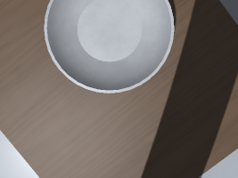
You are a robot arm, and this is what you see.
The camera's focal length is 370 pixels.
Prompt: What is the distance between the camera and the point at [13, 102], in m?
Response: approximately 0.431 m

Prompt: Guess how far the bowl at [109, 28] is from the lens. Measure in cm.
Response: approximately 41.7 cm

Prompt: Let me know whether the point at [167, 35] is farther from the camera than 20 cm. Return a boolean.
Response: true

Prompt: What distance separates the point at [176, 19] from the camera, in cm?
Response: approximately 42.0 cm

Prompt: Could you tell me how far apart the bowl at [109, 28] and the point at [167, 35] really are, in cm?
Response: approximately 6.9 cm

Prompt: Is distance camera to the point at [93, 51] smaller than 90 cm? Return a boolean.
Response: true

